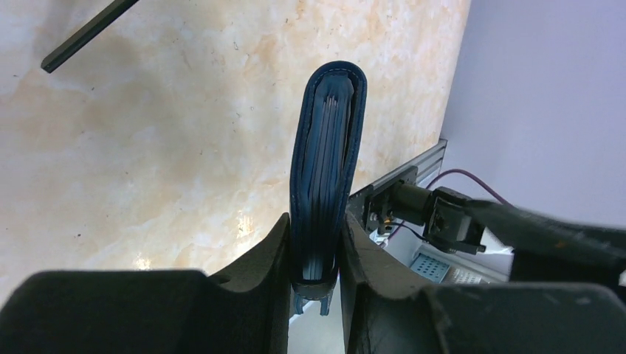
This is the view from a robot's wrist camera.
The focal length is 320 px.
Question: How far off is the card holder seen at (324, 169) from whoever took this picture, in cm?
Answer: 12

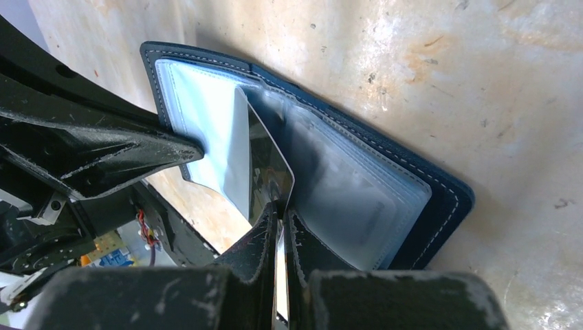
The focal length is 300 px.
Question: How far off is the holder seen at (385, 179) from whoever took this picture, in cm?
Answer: 10

